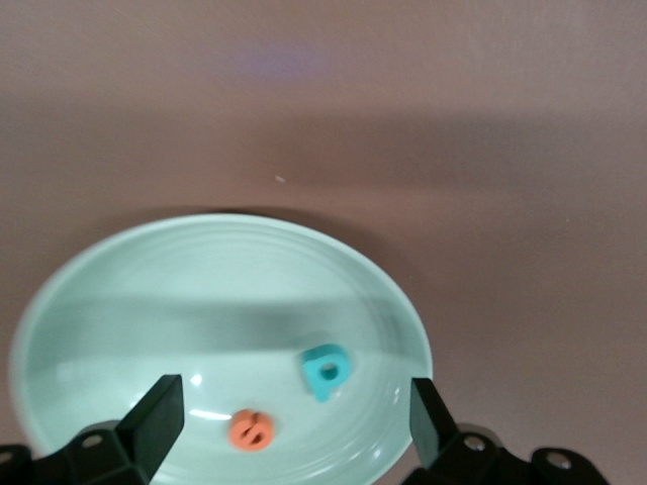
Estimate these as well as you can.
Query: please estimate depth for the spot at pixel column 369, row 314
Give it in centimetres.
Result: 19.9
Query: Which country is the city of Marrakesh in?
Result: Marrakesh is in Morocco.
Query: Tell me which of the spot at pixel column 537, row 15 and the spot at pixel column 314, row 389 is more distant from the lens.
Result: spot at pixel column 314, row 389
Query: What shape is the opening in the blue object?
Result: Round
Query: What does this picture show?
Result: A pale green dish holding a small blue object and a small orange object sits on a brownish surface, with two black gripper fingers at the bottom edge.
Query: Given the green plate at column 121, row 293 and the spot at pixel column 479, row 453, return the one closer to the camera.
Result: spot at pixel column 479, row 453
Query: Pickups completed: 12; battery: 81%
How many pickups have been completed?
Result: 12 pickups
